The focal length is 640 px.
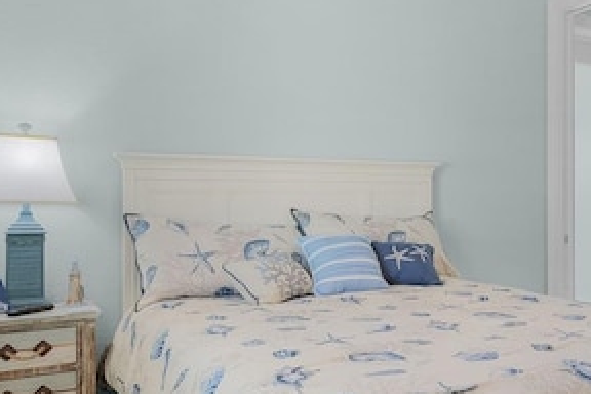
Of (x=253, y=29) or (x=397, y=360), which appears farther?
(x=253, y=29)

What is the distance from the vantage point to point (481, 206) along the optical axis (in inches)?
147

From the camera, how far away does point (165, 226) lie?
9.24 feet

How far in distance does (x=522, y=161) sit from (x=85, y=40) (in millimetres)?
2480

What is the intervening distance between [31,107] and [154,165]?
50 cm

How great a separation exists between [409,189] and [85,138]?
5.21 ft

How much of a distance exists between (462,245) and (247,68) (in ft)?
5.18

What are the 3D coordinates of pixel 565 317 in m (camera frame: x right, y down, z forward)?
(0.86, 0.39, 1.93)

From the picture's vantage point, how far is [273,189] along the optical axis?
3.18m

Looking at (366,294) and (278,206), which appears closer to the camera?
(366,294)

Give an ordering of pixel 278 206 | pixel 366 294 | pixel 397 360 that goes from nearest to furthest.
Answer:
1. pixel 397 360
2. pixel 366 294
3. pixel 278 206

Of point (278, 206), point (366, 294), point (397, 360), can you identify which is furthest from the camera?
point (278, 206)

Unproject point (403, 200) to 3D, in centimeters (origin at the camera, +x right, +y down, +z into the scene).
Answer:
(60, 2, 346)

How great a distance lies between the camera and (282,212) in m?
3.18

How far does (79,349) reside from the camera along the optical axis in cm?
250

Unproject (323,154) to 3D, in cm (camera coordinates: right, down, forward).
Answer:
(16, -21, 333)

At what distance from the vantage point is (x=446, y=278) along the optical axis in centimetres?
304

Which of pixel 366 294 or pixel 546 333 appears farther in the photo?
pixel 366 294

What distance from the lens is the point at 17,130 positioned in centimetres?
283

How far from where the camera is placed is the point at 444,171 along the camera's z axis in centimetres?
365

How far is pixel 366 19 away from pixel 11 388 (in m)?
2.31

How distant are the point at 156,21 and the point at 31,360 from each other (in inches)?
58.3

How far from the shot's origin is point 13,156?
8.46ft
